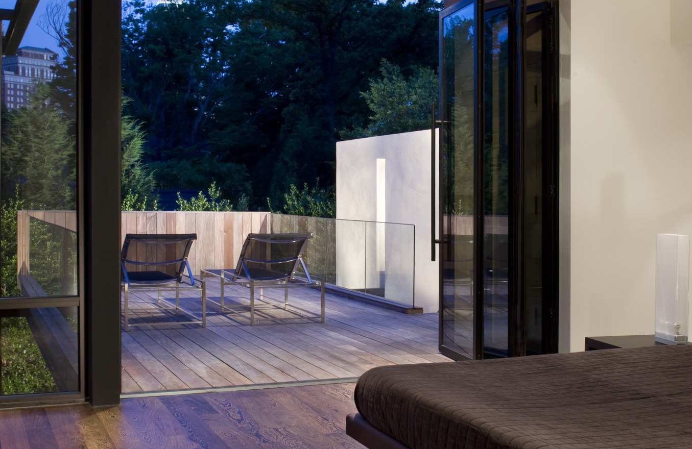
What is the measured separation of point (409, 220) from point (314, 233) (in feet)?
3.54

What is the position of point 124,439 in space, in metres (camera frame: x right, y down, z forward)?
(-0.94, 0.92, 3.70)

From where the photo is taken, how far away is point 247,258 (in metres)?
7.50

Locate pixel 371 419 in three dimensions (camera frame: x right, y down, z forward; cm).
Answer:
(9, 72, 321)

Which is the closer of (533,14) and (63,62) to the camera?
(63,62)

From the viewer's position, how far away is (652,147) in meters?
5.44

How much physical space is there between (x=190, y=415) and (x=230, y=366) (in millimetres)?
1305

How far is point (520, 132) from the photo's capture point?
17.5ft

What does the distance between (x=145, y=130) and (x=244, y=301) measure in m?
6.90

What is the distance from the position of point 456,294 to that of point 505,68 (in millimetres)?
1496

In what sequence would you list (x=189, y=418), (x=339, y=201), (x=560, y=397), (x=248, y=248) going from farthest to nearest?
1. (x=339, y=201)
2. (x=248, y=248)
3. (x=189, y=418)
4. (x=560, y=397)

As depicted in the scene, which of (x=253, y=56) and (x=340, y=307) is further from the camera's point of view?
(x=253, y=56)

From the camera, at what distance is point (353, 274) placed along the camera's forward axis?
885 cm

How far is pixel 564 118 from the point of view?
526 cm

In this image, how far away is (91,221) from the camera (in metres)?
4.23

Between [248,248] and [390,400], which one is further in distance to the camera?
[248,248]

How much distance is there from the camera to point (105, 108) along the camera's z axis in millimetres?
4220

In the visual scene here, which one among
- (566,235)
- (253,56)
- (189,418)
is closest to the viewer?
(189,418)

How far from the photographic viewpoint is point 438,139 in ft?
22.2

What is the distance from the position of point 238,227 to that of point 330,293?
6.58 feet

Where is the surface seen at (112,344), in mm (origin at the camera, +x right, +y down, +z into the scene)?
(-1147, 589, 4251)

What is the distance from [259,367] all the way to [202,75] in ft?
32.9

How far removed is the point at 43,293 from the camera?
14.0 feet
